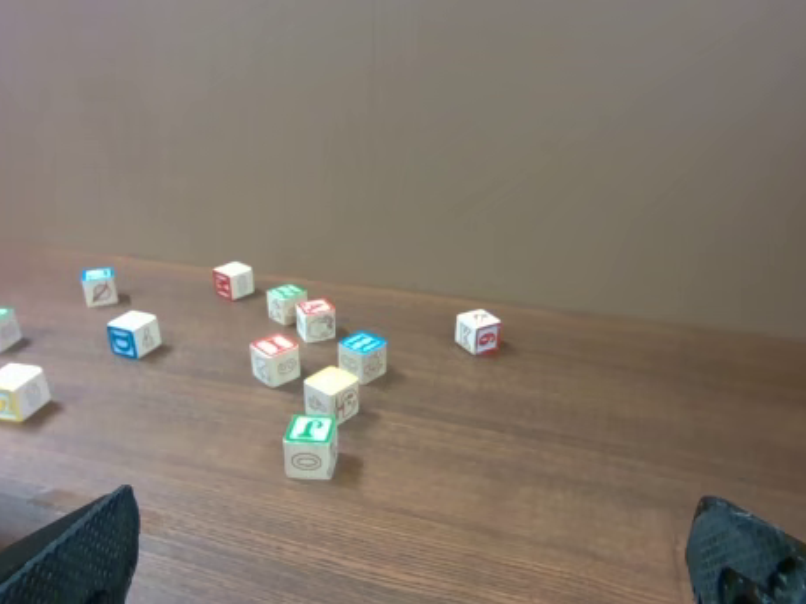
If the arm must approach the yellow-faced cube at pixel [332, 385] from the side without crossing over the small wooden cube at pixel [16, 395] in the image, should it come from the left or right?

Right.

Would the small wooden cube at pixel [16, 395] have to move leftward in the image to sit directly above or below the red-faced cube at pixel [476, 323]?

No.

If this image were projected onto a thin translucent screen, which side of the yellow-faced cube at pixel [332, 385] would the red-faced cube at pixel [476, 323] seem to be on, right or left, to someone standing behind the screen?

Left.

